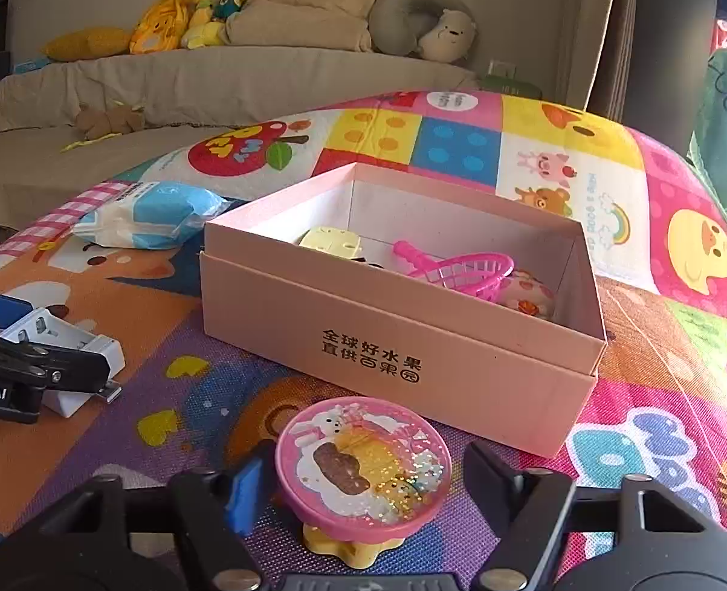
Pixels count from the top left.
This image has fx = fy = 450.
nearer item, the bright play mat @ (666, 355) vs the spot at pixel (197, 15) - the bright play mat @ (666, 355)
range to the pink box @ (407, 348) - 19.9 centimetres
pixel of the pink toy table - (364, 469)
nearer item, the spot at pixel (286, 28) vs the spot at pixel (164, 480) - the spot at pixel (164, 480)
depth of the spot at pixel (344, 416) - 13.0 centimetres
